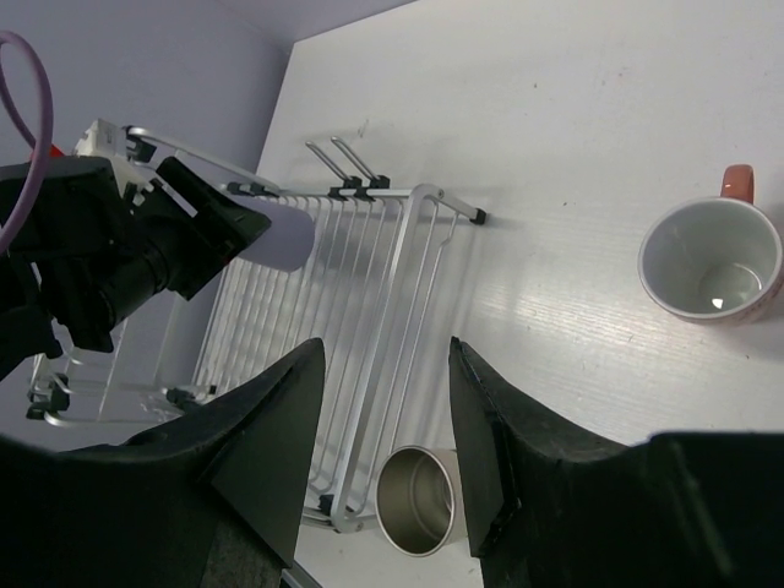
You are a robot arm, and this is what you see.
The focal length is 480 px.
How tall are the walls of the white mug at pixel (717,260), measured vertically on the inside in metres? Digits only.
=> 0.085
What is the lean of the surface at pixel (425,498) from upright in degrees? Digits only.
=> 32
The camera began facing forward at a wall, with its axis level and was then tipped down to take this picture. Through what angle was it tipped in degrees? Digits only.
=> 45
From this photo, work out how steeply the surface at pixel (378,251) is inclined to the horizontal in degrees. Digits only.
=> 1
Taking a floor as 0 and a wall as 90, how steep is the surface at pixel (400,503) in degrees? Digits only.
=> 83
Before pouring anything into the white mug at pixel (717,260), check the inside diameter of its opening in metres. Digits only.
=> 0.062
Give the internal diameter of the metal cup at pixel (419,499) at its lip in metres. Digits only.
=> 0.070
